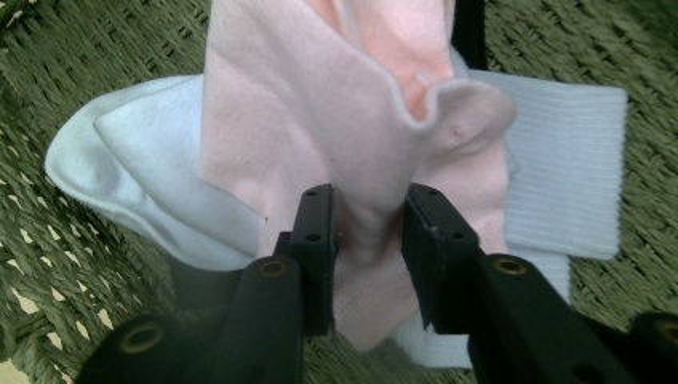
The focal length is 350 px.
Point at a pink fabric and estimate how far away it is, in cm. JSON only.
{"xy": [285, 130], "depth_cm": 10.0}
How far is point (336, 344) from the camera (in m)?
0.16
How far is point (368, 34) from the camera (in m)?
0.09
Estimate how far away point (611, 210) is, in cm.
13.5
